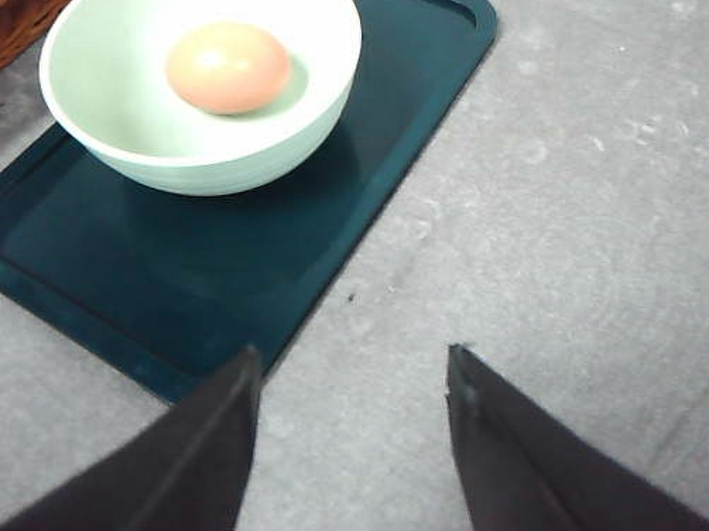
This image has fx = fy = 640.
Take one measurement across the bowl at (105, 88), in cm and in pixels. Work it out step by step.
Actual size ≈ 12.5 cm
Edge pixels: (40, 67), (355, 67)
Size in pixels = 355 − 40 = 315 px
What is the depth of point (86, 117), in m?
0.26
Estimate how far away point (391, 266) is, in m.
0.28
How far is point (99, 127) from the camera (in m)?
0.27
